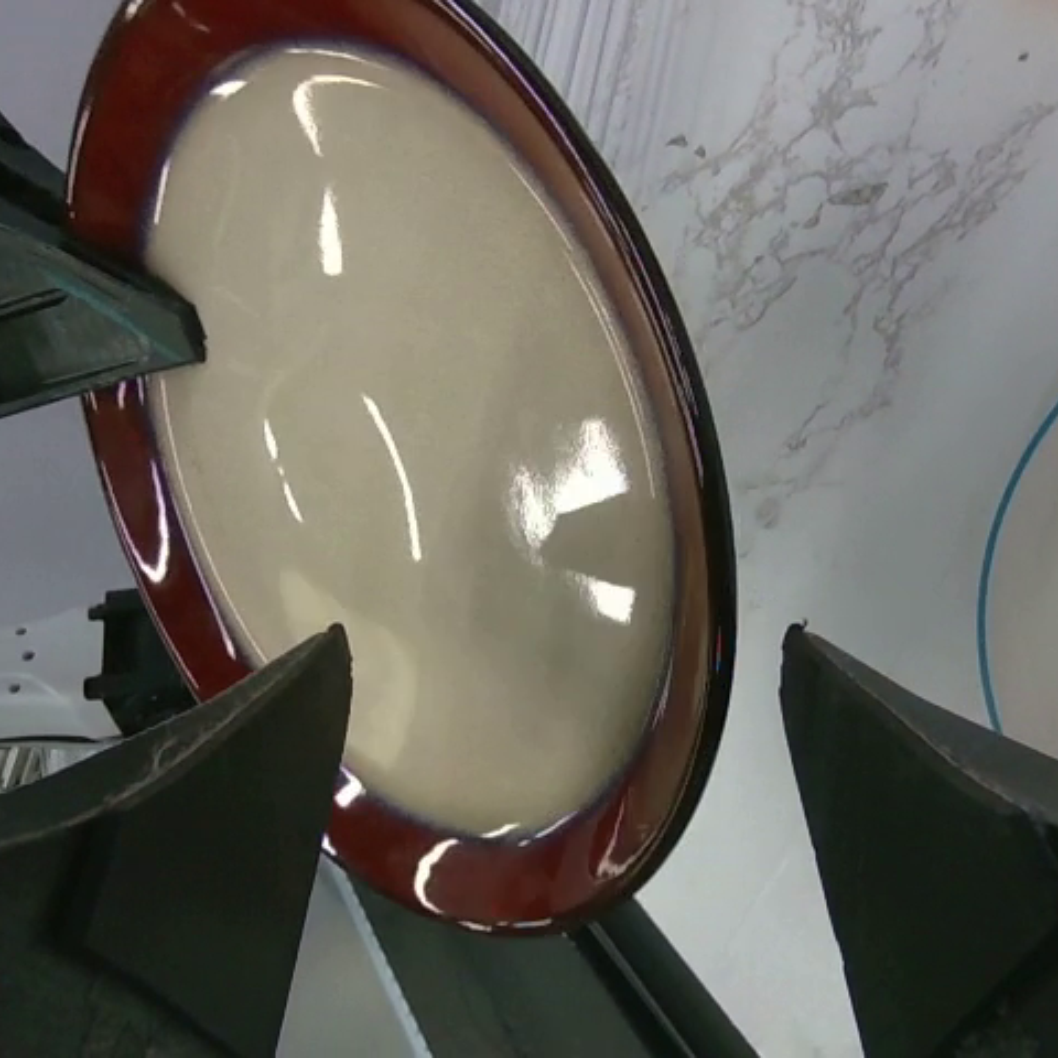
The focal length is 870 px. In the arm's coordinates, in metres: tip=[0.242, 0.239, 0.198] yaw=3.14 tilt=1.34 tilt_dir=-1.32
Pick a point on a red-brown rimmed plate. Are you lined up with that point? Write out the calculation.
Red-brown rimmed plate: pixel (538, 882)
Going straight down, the gripper lands at: (614, 661)
Error right in the picture ≈ -0.034 m
Error up in the picture ≈ -0.038 m
Picture right, in the arm's axes = (cos(yaw), sin(yaw)) = (cos(3.14), sin(3.14)) = (-1.000, 0.002)
Picture up, in the arm's axes = (-sin(yaw), cos(yaw)) = (-0.002, -1.000)
Move = error right × picture right + error up × picture up = -0.034 × (-1.000, 0.002) + (-0.038) × (-0.002, -1.000) = (0.034, 0.038) m
Target = tip + move = (0.242, 0.239) + (0.034, 0.038) = (0.276, 0.277) m
Distance to move = √(0.034² + 0.038²) = 0.051 m
Lined up (within 0.02 m)? 0.051 ≥ 0.02, so no
